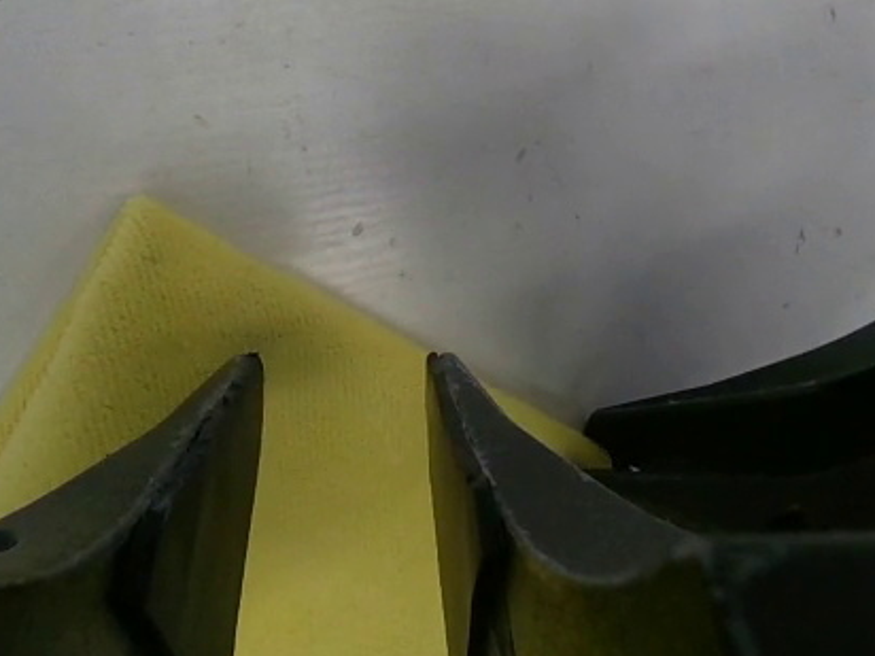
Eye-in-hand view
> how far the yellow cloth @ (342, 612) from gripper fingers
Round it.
10 centimetres away.
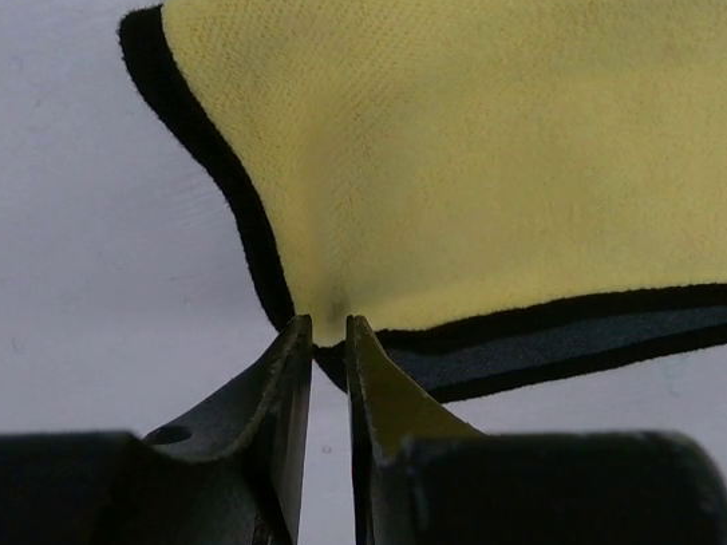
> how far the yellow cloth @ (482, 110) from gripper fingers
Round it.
7 centimetres away.
